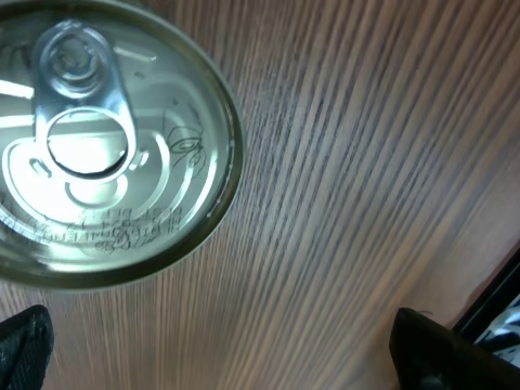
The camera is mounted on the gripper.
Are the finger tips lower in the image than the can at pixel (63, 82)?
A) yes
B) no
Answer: A)
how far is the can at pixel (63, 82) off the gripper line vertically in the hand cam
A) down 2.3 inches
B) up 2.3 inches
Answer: B)
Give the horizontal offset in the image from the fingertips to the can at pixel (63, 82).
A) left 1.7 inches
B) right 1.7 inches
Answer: A)
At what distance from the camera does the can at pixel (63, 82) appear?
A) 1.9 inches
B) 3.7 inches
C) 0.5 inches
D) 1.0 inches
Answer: B)
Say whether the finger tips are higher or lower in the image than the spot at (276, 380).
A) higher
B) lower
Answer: A)
